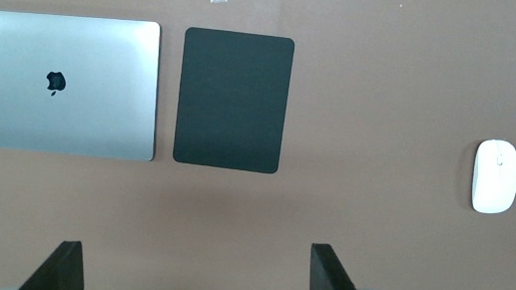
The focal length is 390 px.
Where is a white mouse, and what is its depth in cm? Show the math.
Pixel: (494, 186)
Endpoints: (495, 140), (495, 212)
Apparent span = 212 - 140 = 72 px
Physical span ≈ 11.1 cm
Depth = focal length · physical span / apparent span = 390 · 11.1 / 72 = 60.1 cm
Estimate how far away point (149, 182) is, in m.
0.606
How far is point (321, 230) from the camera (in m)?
0.604
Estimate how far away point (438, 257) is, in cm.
60.2
